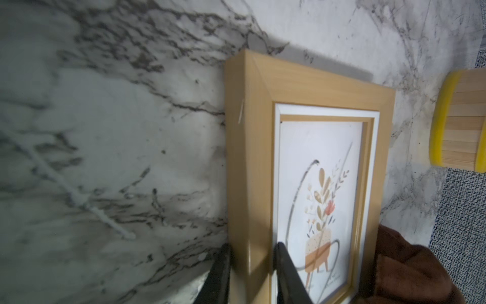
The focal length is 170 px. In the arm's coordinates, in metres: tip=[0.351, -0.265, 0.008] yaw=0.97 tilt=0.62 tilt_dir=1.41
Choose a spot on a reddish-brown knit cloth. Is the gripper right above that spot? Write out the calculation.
Reddish-brown knit cloth: at (412, 279)
Where the gripper would land: (241, 243)
Offset right in the picture: about 0.133 m
Offset up in the picture: about -0.057 m
Picture right, in the arm's axes = (cos(yaw), sin(yaw)) = (cos(0.97), sin(0.97)) = (0.565, 0.825)
Picture up, in the arm's axes = (-sin(yaw), cos(yaw)) = (-0.825, 0.565)
Move = offset right * picture right + offset up * picture up = 0.133 * (0.565, 0.825) + (-0.057) * (-0.825, 0.565) = (0.122, 0.078) m
Goal = tip + move = (0.351, -0.265) + (0.122, 0.078) = (0.473, -0.187) m
Distance to move = sqrt(0.122^2 + 0.078^2) = 0.145 m
Lined up (within 0.02 m)? 0.145 >= 0.02, so no
